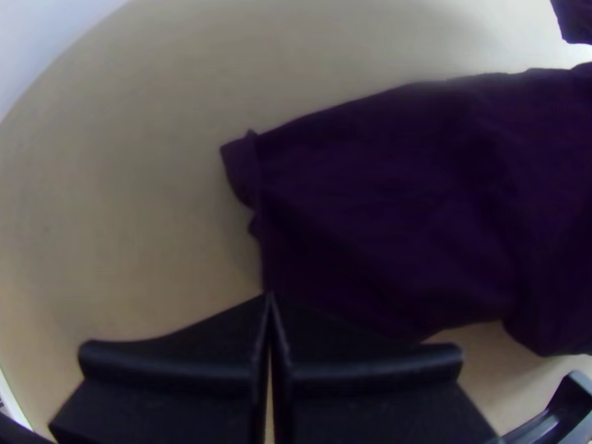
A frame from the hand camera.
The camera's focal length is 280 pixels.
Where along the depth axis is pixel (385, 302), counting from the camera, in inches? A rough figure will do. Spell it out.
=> five inches
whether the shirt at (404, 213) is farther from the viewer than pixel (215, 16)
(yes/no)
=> no
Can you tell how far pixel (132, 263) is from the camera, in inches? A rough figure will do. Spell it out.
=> six inches
